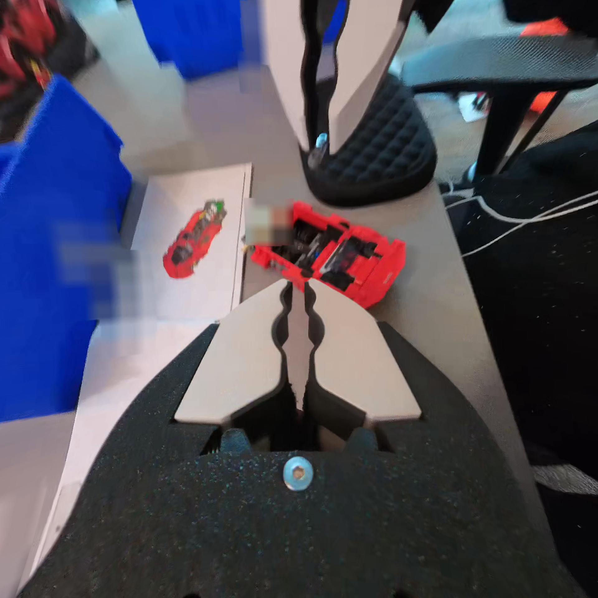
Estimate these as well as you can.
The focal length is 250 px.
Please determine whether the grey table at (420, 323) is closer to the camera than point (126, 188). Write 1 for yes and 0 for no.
1
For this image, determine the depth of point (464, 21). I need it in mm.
1409 millimetres
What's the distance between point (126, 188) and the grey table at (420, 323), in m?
0.344 metres
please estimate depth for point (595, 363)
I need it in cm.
16.9 centimetres
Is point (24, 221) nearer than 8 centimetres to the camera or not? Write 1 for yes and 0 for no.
0
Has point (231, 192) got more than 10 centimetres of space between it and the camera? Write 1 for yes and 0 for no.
1
